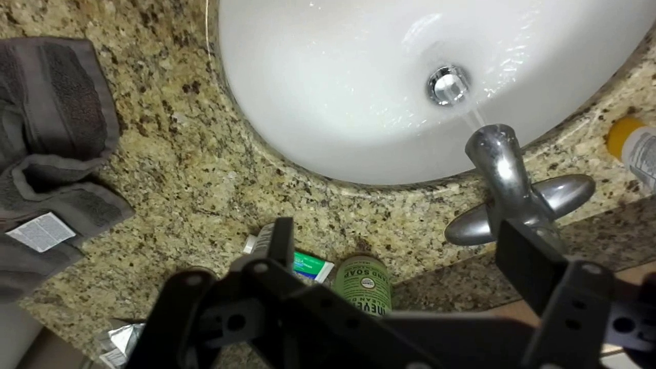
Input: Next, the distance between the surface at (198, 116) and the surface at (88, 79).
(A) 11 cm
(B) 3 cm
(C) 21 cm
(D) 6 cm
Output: (A) 11 cm
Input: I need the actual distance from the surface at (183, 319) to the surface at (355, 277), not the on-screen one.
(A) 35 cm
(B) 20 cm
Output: (A) 35 cm
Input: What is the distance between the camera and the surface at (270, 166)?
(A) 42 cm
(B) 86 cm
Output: (A) 42 cm
